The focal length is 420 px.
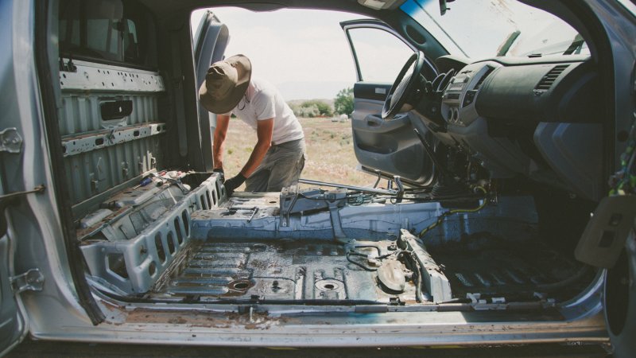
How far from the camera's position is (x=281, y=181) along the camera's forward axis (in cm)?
418

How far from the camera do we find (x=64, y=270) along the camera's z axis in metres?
1.64

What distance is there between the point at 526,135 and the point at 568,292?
82cm

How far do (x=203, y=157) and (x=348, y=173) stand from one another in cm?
526

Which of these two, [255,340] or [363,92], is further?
[363,92]

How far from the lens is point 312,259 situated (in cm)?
260

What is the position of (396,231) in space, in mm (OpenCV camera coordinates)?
(541, 360, 2906)

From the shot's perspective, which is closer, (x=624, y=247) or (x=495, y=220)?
(x=624, y=247)

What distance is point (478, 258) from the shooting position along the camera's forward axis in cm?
274

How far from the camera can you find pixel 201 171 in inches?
146

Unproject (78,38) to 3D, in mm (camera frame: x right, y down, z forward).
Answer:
(-1328, -777, 2332)

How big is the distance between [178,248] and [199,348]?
1.03 metres

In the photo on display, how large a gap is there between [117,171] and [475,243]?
2438 mm

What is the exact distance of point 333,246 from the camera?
2816 mm

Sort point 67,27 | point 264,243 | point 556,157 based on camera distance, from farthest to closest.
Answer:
point 264,243 > point 67,27 > point 556,157

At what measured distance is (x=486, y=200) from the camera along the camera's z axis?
287cm

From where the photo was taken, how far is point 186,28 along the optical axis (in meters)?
3.39

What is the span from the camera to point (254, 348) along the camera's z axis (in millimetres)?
1650

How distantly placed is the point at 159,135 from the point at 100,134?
3.17 ft

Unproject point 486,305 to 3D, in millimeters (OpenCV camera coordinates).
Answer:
(712, 534, 1773)

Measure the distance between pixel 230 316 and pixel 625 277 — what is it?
1505 millimetres

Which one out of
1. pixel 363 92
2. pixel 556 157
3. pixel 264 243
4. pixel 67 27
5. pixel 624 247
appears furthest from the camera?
pixel 363 92
